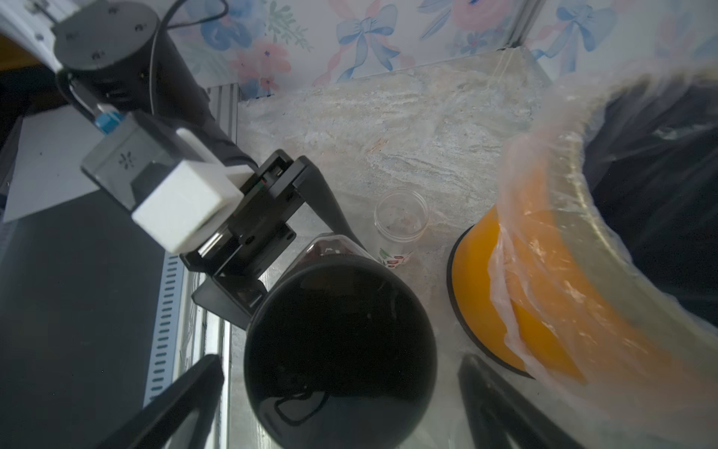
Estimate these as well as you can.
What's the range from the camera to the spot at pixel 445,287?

About 16.0 inches.

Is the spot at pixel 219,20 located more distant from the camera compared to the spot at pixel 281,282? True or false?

True.

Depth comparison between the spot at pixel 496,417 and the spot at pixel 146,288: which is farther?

Probably the spot at pixel 146,288.

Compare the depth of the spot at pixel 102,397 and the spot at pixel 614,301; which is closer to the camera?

Closer: the spot at pixel 614,301

